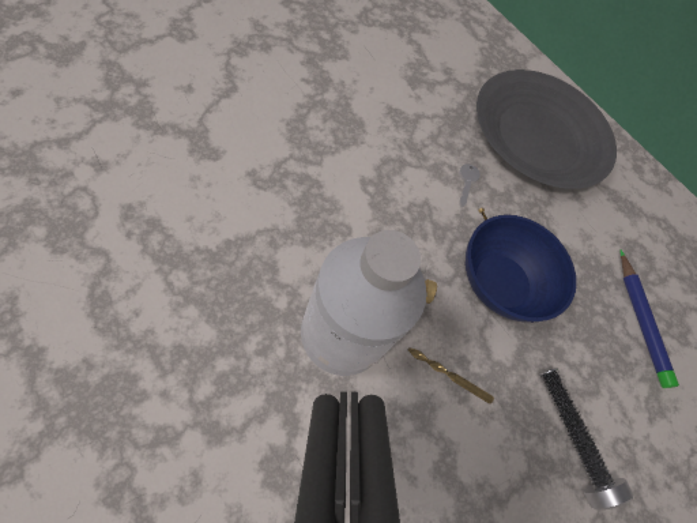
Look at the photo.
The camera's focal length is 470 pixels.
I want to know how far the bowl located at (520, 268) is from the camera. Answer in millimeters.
418
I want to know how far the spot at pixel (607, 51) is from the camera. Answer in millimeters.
2047
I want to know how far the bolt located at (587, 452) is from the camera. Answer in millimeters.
340
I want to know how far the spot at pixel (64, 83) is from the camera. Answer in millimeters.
411
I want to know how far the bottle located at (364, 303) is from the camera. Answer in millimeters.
255
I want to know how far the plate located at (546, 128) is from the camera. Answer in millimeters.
506
